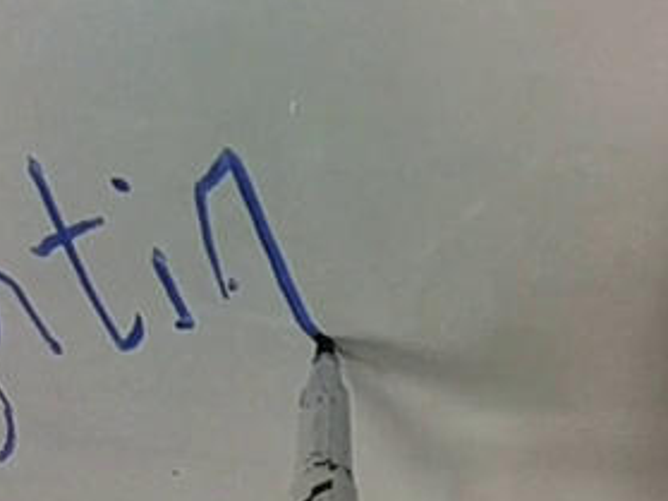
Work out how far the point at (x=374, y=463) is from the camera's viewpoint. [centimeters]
It's about 16.5 cm away.
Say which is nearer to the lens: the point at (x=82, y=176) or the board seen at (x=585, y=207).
The board seen at (x=585, y=207) is nearer the lens.
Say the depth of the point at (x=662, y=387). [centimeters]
Its depth is about 12.9 cm.
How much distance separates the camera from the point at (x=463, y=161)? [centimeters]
Maybe 12.0 cm.
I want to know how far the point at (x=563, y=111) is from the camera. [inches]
It's roughly 4.3 in from the lens.
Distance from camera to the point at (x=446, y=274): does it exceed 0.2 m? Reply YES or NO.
NO.
